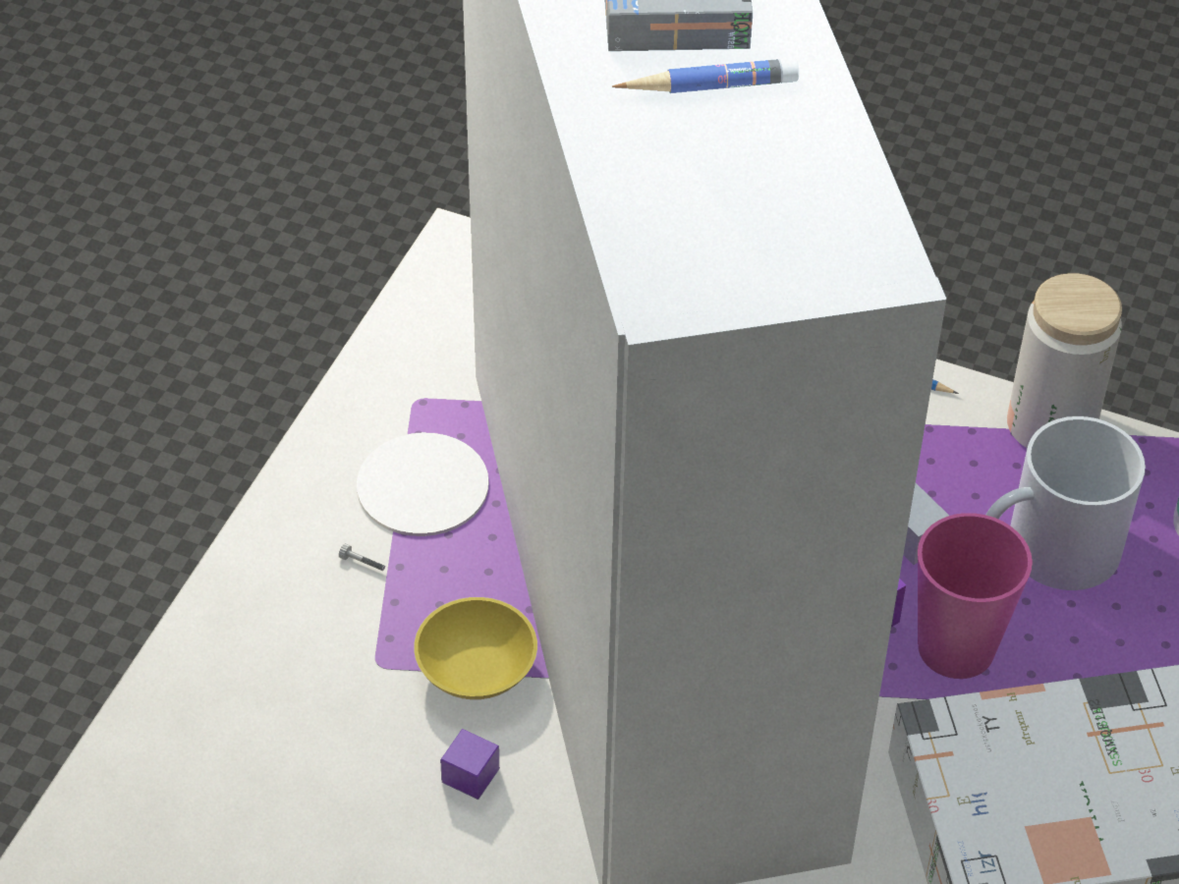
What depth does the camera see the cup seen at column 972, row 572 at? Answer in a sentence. The cup seen at column 972, row 572 is at a depth of 1.84 m.
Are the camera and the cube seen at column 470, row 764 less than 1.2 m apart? No
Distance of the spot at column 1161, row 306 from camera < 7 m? Yes
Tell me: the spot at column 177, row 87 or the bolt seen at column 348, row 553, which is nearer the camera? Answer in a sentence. Out of the spot at column 177, row 87 and the bolt seen at column 348, row 553, closest to the camera is the bolt seen at column 348, row 553.
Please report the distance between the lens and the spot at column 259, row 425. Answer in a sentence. The camera depth at the spot at column 259, row 425 is 2.84 m.
